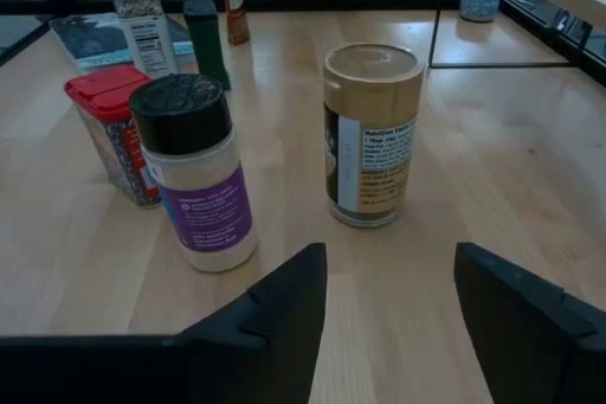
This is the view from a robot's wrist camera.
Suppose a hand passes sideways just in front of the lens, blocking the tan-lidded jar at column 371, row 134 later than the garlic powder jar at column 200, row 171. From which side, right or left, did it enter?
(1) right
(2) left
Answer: 2
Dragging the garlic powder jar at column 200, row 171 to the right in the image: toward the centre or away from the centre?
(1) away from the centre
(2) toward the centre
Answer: 2
